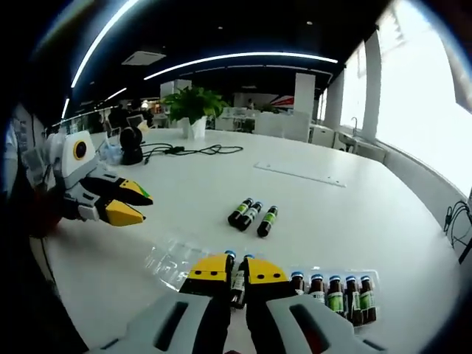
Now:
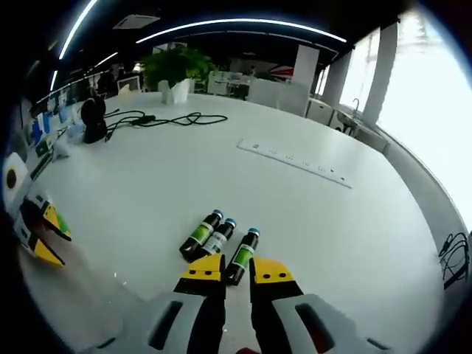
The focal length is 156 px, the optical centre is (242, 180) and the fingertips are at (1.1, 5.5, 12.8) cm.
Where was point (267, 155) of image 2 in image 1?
[279, 171]
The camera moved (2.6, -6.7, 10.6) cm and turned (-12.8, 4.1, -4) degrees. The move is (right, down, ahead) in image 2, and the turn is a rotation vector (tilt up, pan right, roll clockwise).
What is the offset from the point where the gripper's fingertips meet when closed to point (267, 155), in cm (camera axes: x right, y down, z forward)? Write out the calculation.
Match in image 1: (279, 171)
Lens distortion: small
Without the rotation = (279, 171) rotated by (12.8, -4.1, 4) degrees = (270, 138)
Shift in y = 138 - 155 = -17 px
Pixels from centre = 138 - 180 = -42 px
Depth = (focal length * move down - pixels from centre * move ahead) / shift = (156 * (-6.7) - (-42) * 10.6) / (-17) = (-1045.2 - (-445.2)) / (-17) = -600 / (-17) = 35.3 cm
Right of the camera: about 5.8 cm
Down from the camera: about -5.9 cm
Offset = (right, down, depth) - fingertips = (5.8, -5.9, 35.3) - (1.1, 5.5, 12.8) = (4.7, -11.4, 22.5) cm
Between the fingers? no
